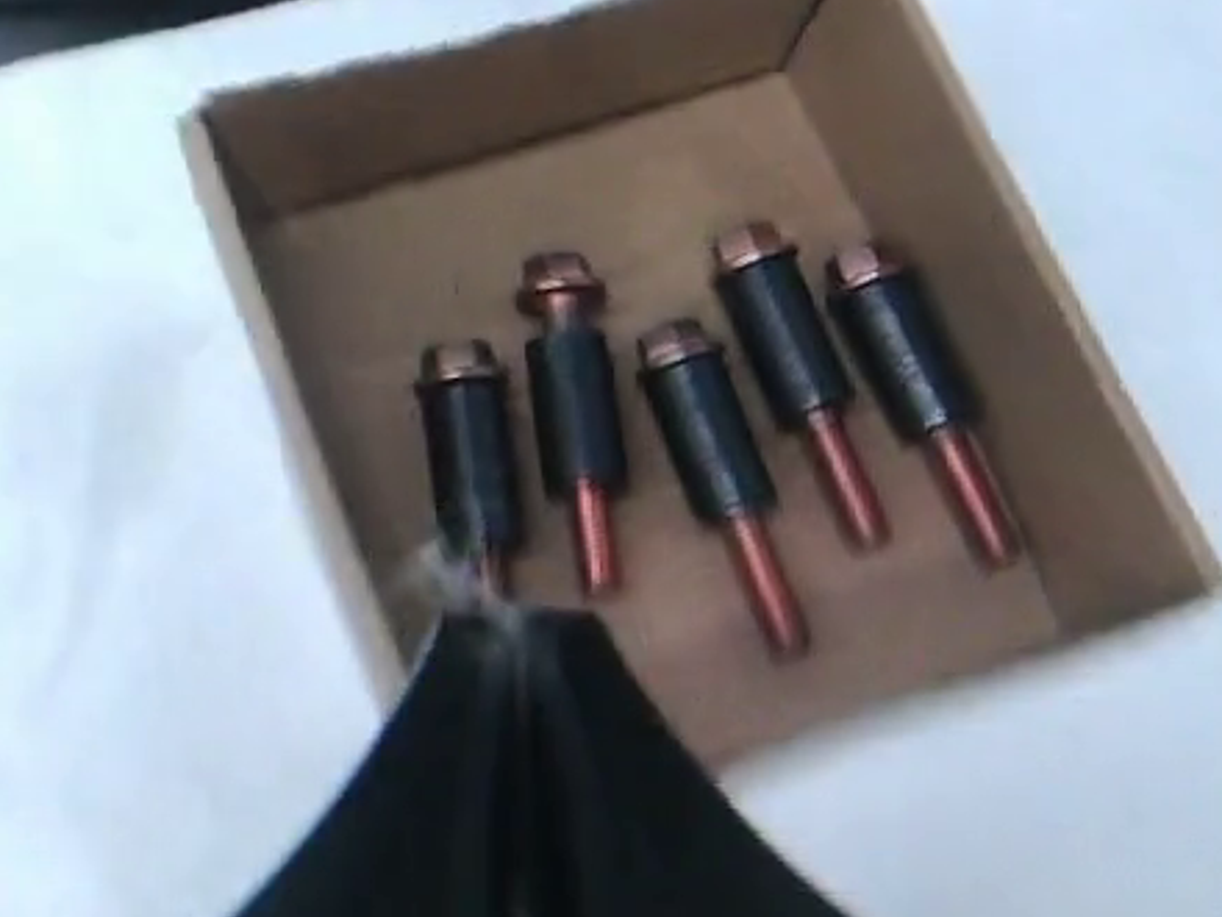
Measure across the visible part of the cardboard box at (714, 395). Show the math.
True size ≈ 14.2 cm
Edges: (577, 13), (829, 717)
Size in pixels = √((829 - 577)² + (717 - 13)²) = 748 px
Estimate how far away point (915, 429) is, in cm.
26.9
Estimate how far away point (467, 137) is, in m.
0.277
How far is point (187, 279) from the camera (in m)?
0.274
